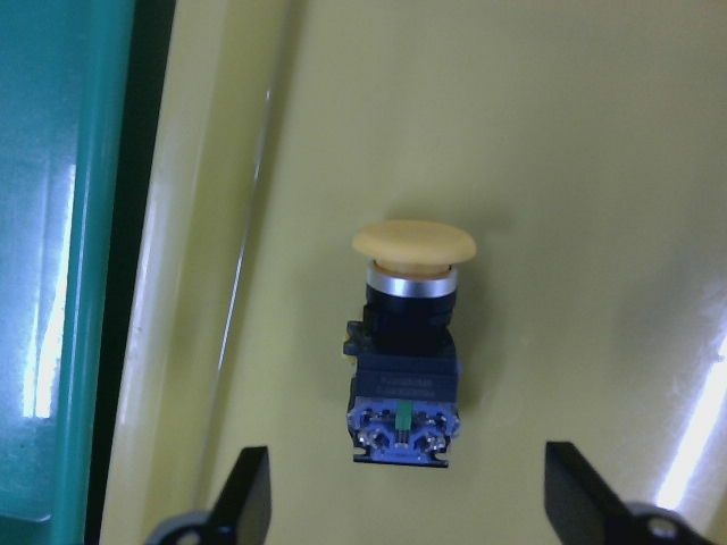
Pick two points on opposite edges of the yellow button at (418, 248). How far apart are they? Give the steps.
Real span ≈ 3.8 cm
Edge pixels: (354, 248), (475, 248)
Apparent span = 475 − 354 = 121 px
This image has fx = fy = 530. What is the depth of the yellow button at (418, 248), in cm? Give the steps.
Distance = focal length × real span ÷ apparent span = 530 × 3.8 ÷ 121 = 16.6 cm
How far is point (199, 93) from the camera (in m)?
0.153
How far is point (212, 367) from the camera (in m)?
0.191
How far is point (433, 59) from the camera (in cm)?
17.2
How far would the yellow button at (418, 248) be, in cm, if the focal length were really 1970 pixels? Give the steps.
Distance = focal length × real span ÷ apparent span = 1970 × 3.8 ÷ 121 = 61.9 cm
